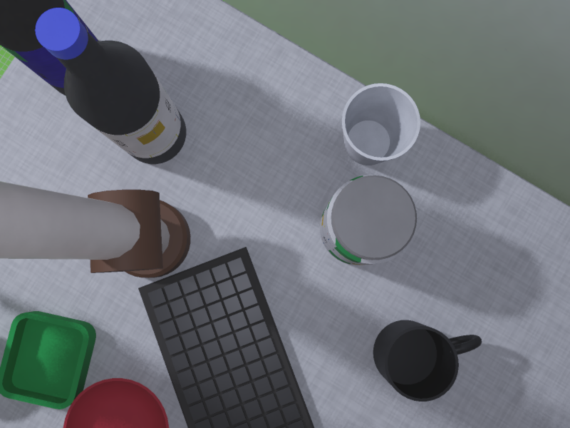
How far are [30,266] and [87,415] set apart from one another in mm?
181

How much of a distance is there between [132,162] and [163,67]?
4.70 inches

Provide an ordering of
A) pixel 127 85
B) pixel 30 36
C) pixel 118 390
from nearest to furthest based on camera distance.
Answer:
pixel 127 85
pixel 30 36
pixel 118 390

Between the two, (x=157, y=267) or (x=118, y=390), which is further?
(x=118, y=390)

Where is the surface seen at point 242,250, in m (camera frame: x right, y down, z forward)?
(-0.048, 0.041, 0.677)

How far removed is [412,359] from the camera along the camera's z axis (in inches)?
26.59

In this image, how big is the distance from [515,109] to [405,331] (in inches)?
21.92

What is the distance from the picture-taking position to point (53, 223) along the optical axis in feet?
1.377

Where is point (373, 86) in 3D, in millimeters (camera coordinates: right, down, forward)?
(91, -130, 611)

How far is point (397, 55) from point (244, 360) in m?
0.645

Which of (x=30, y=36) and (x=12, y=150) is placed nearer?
(x=30, y=36)

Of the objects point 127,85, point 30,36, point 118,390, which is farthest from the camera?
point 118,390

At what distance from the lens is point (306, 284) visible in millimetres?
687

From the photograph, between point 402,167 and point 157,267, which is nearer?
point 157,267

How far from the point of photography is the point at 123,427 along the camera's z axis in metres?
0.668

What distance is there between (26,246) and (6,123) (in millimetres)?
364

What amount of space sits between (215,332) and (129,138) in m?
0.238

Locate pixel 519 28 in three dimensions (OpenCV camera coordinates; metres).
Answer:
(0.307, -0.243, 0.783)

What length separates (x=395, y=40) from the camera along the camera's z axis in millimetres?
1014

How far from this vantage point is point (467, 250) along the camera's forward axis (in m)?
0.691

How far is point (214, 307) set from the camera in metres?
0.668

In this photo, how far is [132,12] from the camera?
0.718m

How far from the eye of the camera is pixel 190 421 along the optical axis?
659 millimetres
